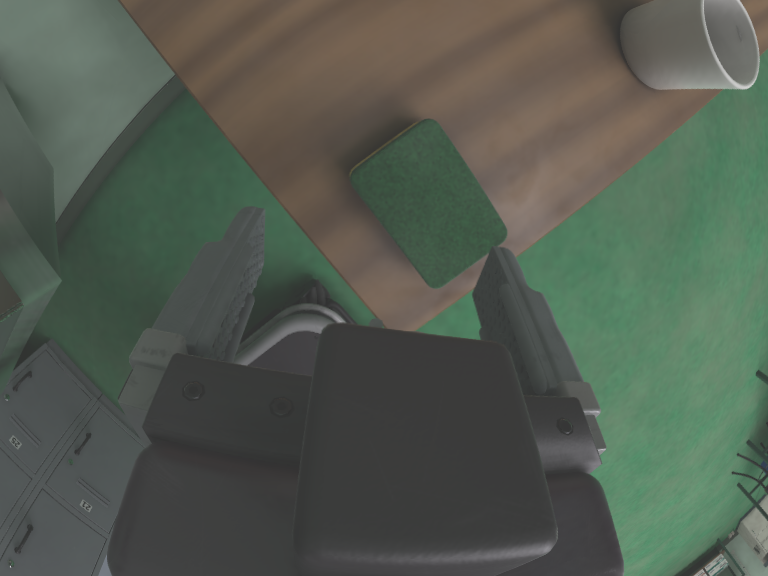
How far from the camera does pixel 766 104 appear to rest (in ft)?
3.13

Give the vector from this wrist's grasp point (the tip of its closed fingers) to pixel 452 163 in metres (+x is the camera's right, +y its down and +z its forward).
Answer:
(0.045, -0.060, 0.058)

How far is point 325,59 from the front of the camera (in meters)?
0.21

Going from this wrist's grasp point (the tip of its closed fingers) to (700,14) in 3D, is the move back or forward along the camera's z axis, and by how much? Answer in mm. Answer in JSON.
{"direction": "back", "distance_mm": 29}

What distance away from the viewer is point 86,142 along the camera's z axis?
0.64 m

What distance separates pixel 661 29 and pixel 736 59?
0.252 feet

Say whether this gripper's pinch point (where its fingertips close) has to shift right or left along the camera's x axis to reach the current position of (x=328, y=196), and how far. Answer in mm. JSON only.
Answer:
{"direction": "left", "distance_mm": 34}

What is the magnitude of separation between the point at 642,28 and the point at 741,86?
0.09 meters

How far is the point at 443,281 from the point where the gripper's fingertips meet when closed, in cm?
9.5

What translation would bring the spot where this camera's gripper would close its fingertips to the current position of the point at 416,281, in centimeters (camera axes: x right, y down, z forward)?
(2.7, 1.0, 11.7)

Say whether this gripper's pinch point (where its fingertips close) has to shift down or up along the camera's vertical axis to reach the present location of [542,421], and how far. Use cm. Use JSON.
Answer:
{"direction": "down", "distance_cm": 4.4}

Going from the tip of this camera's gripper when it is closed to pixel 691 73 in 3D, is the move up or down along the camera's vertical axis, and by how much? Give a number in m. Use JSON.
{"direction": "up", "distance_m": 0.136}

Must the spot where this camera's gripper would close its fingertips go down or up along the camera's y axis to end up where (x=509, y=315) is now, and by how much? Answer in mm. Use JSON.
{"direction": "down", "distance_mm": 24}

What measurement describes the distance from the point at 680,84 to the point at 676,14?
6.1cm

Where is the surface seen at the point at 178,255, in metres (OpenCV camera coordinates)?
(-0.606, -0.096, 0.990)

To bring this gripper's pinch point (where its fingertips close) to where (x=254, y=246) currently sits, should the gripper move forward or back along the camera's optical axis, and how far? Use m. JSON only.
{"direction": "back", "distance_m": 0.023}

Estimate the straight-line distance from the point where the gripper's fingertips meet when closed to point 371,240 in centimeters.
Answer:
10.5

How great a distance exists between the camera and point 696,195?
1085 mm

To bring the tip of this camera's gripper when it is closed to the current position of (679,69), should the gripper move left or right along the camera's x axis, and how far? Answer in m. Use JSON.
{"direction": "right", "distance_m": 0.215}

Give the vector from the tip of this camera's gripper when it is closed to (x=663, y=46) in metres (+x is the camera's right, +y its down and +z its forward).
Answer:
(0.202, -0.157, 0.017)
